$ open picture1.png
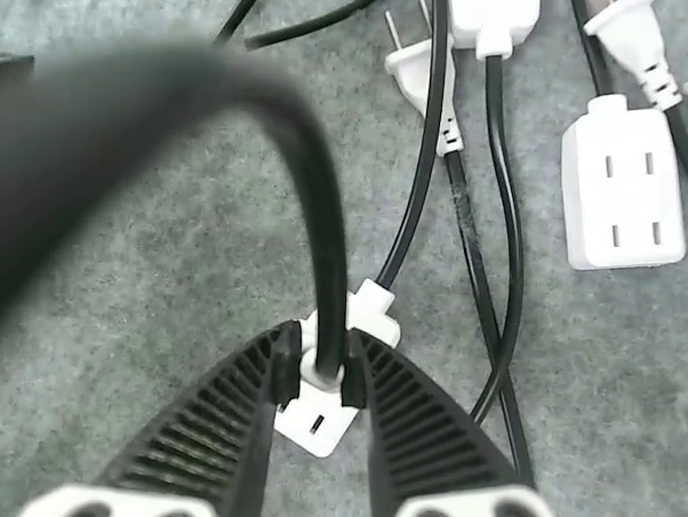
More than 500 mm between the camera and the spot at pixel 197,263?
No
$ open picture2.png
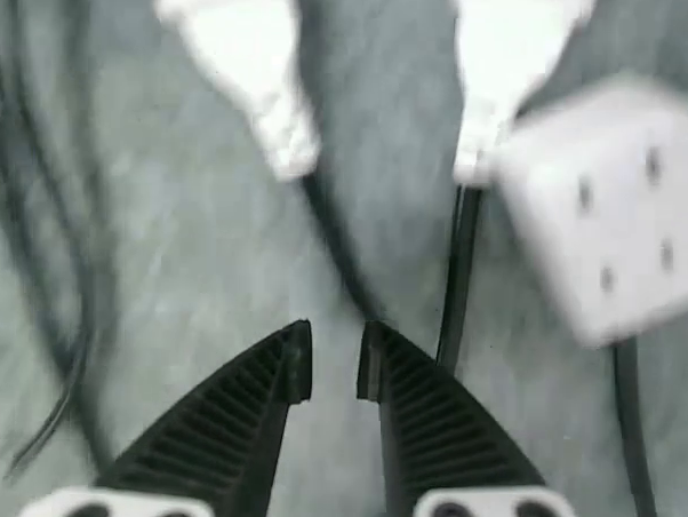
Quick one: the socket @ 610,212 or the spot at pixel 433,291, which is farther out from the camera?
The spot at pixel 433,291
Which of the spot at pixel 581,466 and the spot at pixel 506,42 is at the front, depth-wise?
The spot at pixel 506,42
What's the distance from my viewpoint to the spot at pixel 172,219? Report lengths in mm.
Around 134 mm
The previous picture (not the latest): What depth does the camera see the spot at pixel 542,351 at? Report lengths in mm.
Around 188 mm
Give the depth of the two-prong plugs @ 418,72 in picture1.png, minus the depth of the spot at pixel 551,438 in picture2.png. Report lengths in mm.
33 mm
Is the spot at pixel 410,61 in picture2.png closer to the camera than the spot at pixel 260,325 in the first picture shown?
Yes
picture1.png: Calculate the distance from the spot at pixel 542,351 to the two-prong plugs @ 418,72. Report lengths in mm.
Around 111 mm
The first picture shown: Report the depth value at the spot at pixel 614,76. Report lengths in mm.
Around 188 mm
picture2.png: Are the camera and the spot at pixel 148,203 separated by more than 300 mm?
No
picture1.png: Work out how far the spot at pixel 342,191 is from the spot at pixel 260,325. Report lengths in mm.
Around 61 mm
